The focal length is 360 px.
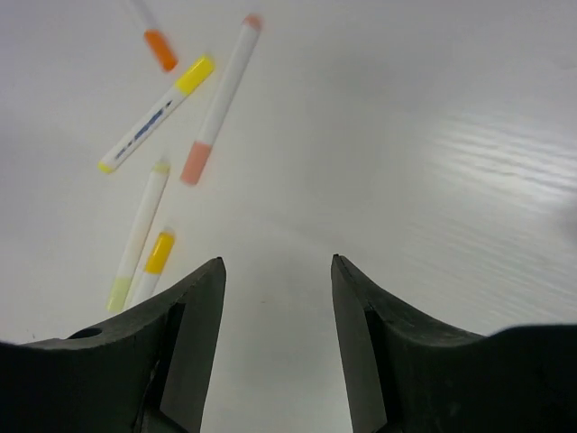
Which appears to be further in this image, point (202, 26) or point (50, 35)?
point (50, 35)

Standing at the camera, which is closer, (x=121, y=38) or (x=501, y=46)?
(x=501, y=46)

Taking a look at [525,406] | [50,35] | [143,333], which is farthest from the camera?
[50,35]

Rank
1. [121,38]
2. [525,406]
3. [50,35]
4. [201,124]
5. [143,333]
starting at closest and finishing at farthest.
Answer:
[525,406]
[143,333]
[201,124]
[121,38]
[50,35]

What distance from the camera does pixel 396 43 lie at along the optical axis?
21.6cm

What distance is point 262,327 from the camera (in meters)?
0.241

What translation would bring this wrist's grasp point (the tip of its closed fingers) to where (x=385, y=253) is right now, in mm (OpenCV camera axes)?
(63, 1, 68)

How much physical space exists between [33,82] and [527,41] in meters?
0.371

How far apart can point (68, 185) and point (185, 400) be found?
0.876 feet

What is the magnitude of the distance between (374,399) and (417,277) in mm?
151

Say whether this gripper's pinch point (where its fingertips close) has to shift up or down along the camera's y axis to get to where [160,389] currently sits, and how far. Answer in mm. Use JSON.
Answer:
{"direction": "down", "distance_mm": 17}

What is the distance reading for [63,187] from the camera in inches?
11.59

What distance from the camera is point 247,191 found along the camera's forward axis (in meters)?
0.245

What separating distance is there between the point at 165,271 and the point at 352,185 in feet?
0.492

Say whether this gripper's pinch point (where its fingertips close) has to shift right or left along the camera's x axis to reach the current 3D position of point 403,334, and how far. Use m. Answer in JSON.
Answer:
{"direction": "right", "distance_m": 0.027}

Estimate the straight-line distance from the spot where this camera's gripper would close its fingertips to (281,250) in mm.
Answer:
88

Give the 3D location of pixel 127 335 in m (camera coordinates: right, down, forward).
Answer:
(-0.033, 0.023, 0.071)

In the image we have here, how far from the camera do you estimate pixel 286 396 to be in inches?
9.29

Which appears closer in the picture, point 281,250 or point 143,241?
point 281,250

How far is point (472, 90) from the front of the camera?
0.203 metres

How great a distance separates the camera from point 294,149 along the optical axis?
0.235 m

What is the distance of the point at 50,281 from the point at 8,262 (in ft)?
0.170

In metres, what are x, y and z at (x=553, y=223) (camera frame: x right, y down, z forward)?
(0.143, 0.002, 0.191)

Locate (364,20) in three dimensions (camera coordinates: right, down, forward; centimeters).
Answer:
(4.7, -12.5, 22.2)

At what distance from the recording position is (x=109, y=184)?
0.919 ft

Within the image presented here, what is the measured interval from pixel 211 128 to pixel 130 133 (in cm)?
6.9

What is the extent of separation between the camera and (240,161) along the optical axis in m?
0.246
